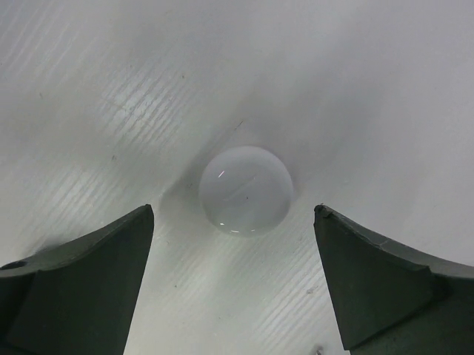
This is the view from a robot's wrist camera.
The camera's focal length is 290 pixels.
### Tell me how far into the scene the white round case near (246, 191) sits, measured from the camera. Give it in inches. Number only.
6.4

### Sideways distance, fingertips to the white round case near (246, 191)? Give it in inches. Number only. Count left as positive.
-0.3

